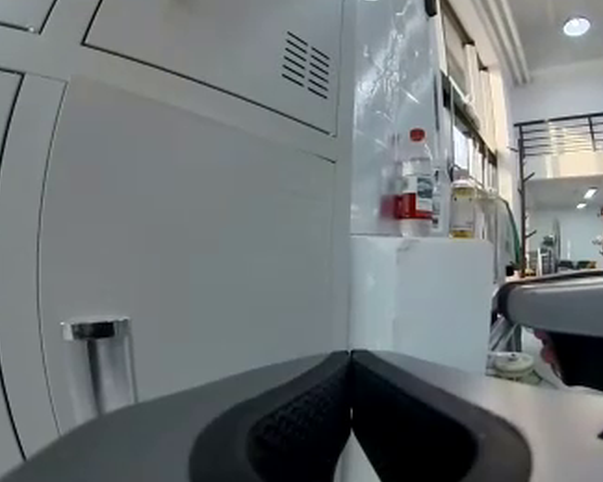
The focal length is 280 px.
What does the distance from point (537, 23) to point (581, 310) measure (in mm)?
6188

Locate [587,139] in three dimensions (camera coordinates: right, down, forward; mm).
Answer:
(5254, -1829, 3421)

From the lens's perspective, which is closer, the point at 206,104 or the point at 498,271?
the point at 206,104

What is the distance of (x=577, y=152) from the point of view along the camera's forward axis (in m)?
3.586

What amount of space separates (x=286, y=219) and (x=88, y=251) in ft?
0.545

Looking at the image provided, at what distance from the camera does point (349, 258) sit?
334 millimetres

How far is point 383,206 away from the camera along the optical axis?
1.709ft

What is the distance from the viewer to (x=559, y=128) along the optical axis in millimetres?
3776

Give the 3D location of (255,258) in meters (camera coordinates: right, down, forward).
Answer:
(-0.041, 0.016, 0.249)

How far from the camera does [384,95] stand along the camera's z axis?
51.0 cm

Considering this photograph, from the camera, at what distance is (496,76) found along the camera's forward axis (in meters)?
3.889

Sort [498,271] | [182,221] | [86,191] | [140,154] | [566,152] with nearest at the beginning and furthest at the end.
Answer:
1. [86,191]
2. [140,154]
3. [182,221]
4. [498,271]
5. [566,152]

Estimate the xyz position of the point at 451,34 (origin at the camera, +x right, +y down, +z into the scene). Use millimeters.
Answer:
(2094, -2996, 3061)

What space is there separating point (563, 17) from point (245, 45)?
244.45 inches

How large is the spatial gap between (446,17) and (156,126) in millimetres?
4611

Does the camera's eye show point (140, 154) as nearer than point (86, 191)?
No

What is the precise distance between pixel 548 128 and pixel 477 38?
233.2cm

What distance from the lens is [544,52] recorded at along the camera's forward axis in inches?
138.20

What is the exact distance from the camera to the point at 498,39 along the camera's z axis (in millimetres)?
3467

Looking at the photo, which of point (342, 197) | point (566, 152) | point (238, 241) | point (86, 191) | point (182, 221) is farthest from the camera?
point (566, 152)

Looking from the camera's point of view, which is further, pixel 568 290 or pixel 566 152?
pixel 566 152

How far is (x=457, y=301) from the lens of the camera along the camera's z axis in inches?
17.50

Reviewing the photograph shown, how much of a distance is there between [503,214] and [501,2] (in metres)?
3.764
